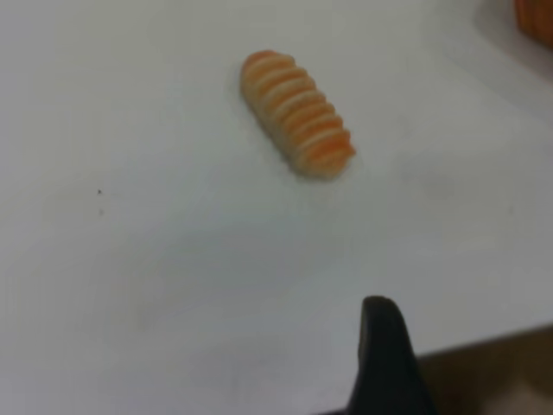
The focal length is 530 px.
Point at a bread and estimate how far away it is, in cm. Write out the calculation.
Location: (304, 127)
Edges: (251, 55), (339, 172)
Size in the image = sqrt((339 - 251)^2 + (172 - 55)^2) = 146 px
Physical size ≈ 12.3 cm
Depth = focal length * physical size / size in the image = 530 * 12.3 / 146 = 44.7 cm
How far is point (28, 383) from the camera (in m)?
0.372
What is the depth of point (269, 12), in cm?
55.4
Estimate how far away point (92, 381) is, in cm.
37.3
